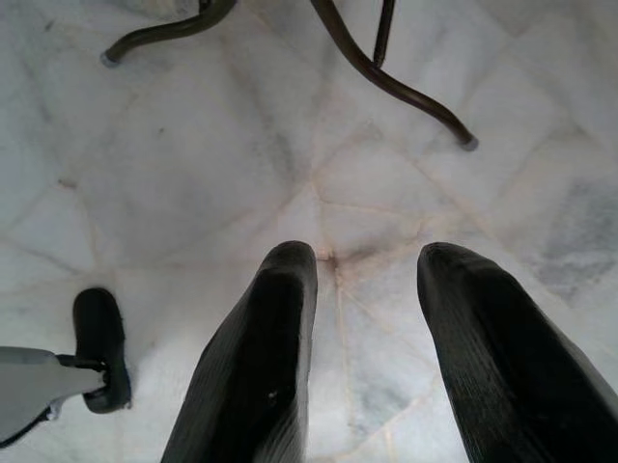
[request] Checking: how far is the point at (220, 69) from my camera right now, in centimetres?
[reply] 67.6
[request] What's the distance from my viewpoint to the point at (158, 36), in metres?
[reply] 0.583
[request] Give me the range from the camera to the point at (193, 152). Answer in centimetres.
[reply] 66.7
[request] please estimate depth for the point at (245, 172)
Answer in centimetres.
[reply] 66.8
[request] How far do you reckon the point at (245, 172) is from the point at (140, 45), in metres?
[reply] 0.254
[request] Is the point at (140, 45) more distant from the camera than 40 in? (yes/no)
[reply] No.
